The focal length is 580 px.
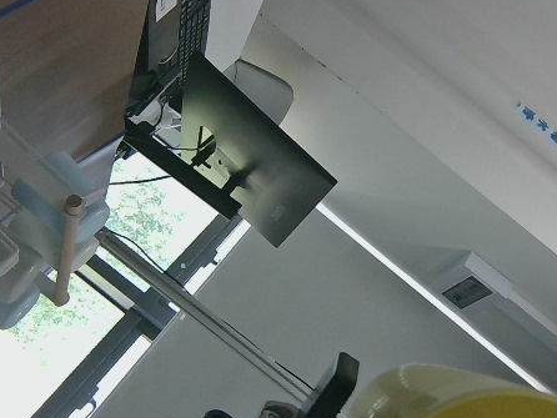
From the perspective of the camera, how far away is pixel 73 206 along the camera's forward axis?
52.0 cm

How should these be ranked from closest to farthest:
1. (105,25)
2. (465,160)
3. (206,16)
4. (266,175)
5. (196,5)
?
(105,25)
(266,175)
(196,5)
(206,16)
(465,160)

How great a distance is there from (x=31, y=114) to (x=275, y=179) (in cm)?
45.3

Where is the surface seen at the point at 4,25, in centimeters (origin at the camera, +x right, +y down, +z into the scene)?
(-25.9, -17.4, 56.3)

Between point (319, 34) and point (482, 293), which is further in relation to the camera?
point (482, 293)

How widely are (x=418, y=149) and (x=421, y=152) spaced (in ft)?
0.065

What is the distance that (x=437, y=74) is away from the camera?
7.986ft

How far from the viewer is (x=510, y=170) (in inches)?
93.13

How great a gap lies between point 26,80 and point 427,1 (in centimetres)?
232.4

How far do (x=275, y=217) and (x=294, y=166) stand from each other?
255mm

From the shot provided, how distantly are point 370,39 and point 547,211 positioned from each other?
1.027m

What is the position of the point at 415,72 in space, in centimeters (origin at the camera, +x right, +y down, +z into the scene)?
(57.8, -57.6, 242.7)

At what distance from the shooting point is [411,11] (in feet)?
7.873

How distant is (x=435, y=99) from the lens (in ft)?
7.892

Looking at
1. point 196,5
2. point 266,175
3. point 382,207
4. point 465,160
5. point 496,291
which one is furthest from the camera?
point 382,207

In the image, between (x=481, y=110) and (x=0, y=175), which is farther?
(x=481, y=110)

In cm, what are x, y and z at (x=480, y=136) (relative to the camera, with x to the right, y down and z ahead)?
(84.6, -30.4, 239.3)

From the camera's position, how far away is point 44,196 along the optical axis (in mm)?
530

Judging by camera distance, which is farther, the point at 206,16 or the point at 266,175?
the point at 206,16

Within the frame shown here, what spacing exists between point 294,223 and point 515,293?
1722 millimetres

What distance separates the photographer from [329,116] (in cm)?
248.3

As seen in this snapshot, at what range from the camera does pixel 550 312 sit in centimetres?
251.0

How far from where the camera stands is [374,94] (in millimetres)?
2322
